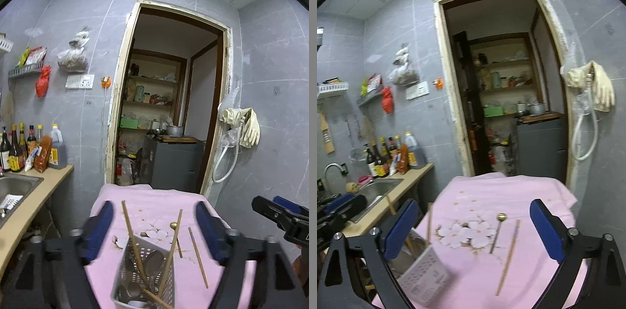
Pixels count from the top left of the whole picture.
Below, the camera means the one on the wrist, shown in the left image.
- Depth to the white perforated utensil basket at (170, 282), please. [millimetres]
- Roughly 160 mm.
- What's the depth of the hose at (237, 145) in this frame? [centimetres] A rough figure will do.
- Around 80 cm.
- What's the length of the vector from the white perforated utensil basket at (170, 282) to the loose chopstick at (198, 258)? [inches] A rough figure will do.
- The distance is about 8 in.
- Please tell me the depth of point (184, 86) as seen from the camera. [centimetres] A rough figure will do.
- Maybe 195 cm.
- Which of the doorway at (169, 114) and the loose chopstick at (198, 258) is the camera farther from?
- The doorway, I'd say.
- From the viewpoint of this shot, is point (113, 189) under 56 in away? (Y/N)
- Y
